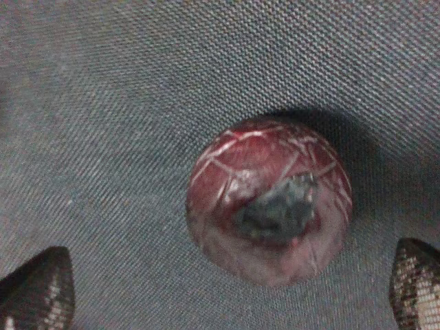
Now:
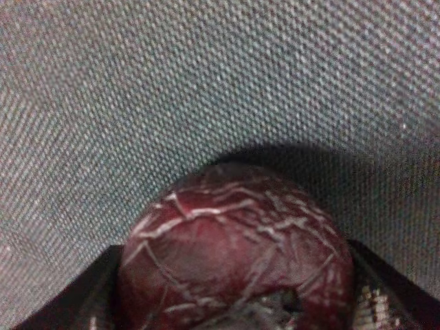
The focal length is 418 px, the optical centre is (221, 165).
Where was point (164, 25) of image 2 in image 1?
[200, 29]
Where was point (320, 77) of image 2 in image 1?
[303, 64]
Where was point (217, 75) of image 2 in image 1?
[234, 62]
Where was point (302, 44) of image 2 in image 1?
[290, 41]
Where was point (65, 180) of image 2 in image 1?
[122, 142]
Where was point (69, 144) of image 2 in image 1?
[128, 113]
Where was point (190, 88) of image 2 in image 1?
[215, 72]
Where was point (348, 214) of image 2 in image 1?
hidden
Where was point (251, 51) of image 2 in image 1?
[257, 46]
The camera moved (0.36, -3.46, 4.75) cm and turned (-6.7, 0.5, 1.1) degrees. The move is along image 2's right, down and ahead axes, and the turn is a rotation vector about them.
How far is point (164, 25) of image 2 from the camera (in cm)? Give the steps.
Match in image 1: (200, 29)
Lens distortion: small
Corrected for the turn = (200, 29) rotated by (6.7, -0.5, -1.1) degrees = (192, -27)
Disparity in y = -27 - 25 = -52 px
Pixels from centre = -27 - 165 = -192 px
Depth = (focal length * move down - pixels from centre * move ahead) / disparity = (418 * (-3.46) - (-192) * 4.75) / (-52) = (-1446.28 - (-912)) / (-52) = -534.28 / (-52) = 10.3 cm
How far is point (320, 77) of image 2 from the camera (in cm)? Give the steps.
Match in image 1: (303, 64)
Lens distortion: small
Corrected for the turn = (303, 64) rotated by (6.7, -0.5, -1.1) degrees = (300, 9)
Disparity in y = 9 - 77 = -68 px
Pixels from centre = 9 - 165 = -156 px
Depth = (focal length * move down - pixels from centre * move ahead) / disparity = (418 * (-3.46) - (-156) * 4.75) / (-68) = (-1446.28 - (-741)) / (-68) = -705.28 / (-68) = 10.4 cm
